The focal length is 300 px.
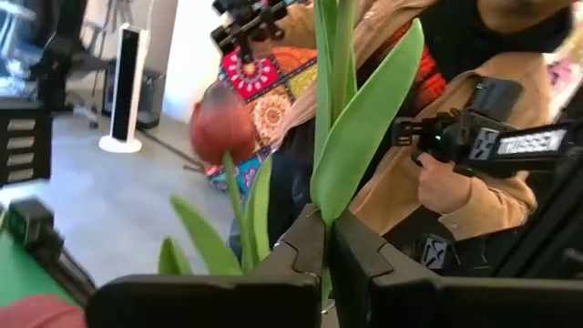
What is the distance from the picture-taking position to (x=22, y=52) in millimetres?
2181

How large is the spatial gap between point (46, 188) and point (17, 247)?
5.980 feet

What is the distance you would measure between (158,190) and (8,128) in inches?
59.65

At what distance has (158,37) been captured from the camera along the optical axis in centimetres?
327.0

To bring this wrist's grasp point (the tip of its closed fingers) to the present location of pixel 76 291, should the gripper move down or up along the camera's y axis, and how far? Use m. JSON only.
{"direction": "down", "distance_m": 0.123}

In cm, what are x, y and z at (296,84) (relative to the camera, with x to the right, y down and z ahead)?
(1.5, -51.6, 184.3)

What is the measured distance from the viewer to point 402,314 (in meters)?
0.044

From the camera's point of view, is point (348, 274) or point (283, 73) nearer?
point (348, 274)

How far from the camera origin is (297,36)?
0.710 m

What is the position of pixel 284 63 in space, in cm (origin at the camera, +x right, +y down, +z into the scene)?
(-5.9, -64.2, 182.5)

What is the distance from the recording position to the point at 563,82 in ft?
4.712

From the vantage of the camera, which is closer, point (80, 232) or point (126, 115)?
point (80, 232)

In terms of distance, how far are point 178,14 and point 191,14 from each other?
0.155 meters

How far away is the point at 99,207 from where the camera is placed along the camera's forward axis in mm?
1768

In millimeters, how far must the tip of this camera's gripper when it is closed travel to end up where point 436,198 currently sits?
311

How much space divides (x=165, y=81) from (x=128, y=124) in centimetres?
79.6

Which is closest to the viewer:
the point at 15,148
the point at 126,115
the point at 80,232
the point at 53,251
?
the point at 53,251

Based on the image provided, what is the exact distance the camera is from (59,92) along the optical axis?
28.60 inches

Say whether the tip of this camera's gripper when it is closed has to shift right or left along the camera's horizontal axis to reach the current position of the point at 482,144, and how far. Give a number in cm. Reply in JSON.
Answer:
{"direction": "right", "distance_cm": 19.6}

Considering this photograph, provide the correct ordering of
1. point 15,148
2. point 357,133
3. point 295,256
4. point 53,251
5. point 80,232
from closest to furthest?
1. point 295,256
2. point 357,133
3. point 53,251
4. point 15,148
5. point 80,232

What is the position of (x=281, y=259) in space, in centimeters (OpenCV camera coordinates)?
(-0.3, 2.0, 6.4)

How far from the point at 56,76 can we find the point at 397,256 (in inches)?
35.72

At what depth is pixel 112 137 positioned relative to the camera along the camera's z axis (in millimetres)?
2492

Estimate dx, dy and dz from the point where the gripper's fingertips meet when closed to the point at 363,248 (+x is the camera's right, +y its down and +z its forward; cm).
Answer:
(0.6, 0.0, -4.0)

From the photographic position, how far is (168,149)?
2.741 meters

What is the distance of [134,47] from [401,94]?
261.9 centimetres

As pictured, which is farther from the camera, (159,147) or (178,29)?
(178,29)
